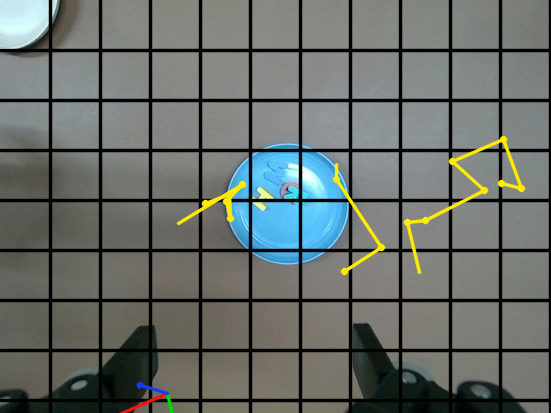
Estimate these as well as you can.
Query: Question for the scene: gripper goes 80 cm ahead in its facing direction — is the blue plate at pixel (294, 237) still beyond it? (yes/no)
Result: no
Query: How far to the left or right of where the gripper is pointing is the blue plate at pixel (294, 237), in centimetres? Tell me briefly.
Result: Around 4.2 cm right.
